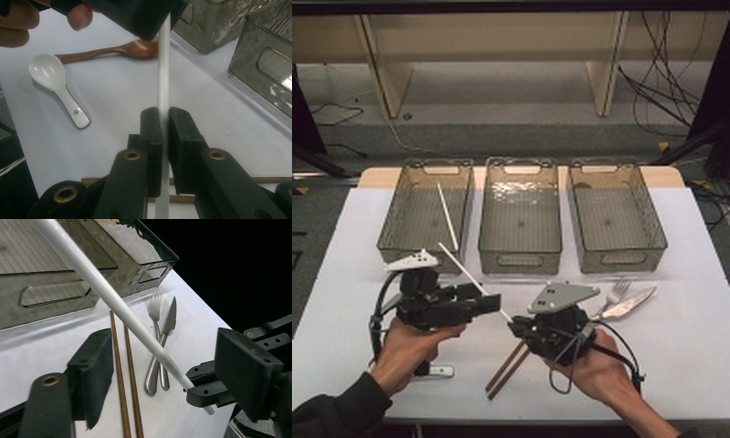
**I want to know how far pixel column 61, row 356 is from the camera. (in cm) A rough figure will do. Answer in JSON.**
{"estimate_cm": 22}

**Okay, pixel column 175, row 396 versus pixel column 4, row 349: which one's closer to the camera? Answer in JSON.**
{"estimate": "pixel column 4, row 349"}

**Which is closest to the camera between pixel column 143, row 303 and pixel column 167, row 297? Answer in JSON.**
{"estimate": "pixel column 143, row 303"}

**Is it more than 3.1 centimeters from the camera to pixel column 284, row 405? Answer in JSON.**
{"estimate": true}

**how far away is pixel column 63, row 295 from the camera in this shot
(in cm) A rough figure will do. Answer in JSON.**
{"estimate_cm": 23}

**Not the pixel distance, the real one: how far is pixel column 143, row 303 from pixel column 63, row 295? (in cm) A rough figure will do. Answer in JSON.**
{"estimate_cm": 17}

